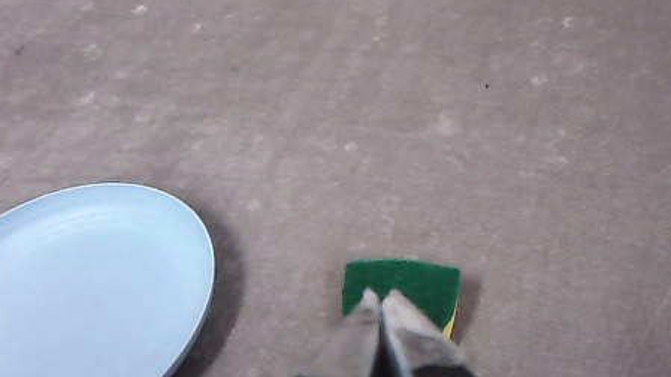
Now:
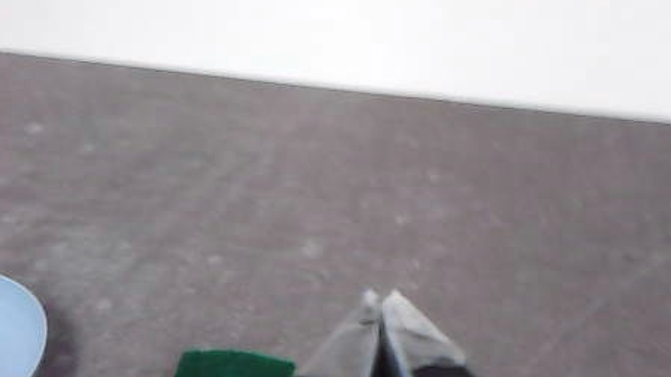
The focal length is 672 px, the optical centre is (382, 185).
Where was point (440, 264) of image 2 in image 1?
[588, 131]
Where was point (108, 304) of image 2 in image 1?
[258, 204]
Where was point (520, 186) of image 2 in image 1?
[670, 23]
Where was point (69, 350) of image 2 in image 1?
[234, 256]
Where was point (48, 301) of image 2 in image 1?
[202, 206]
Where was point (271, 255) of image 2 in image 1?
[406, 136]
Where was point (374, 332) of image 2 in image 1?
on the gripper
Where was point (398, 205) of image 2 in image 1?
[532, 63]
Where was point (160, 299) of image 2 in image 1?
[306, 195]
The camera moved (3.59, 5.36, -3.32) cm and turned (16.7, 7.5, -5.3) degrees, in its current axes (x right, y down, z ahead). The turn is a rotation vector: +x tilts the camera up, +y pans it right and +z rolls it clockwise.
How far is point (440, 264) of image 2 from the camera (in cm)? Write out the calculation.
Match in image 1: (588, 131)
Lens distortion: small
Without the rotation = (588, 131) rotated by (-16.7, -7.5, 5.3) degrees = (493, 343)
Shift in y = 343 - 264 = 79 px
Pixels from centre = 343 - 185 = 158 px
Depth = (focal length × move down - pixels from centre × move ahead) / shift = (672 × 5.36 - 158 × (-3.32)) / 79 = (3601.92 - (-524.56)) / 79 = 4126.48 / 79 = 52.2 cm
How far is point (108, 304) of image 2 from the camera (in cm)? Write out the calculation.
Match in image 1: (258, 204)
Lens distortion: small
Without the rotation = (258, 204) rotated by (-16.7, -7.5, 5.3) degrees = (144, 395)
Shift in y = 395 - 304 = 91 px
Pixels from centre = 395 - 185 = 210 px
Depth = (focal length × move down - pixels from centre × move ahead) / shift = (672 × 5.36 - 210 × (-3.32)) / 91 = (3601.92 - (-697.2)) / 91 = 4299.12 / 91 = 47.2 cm
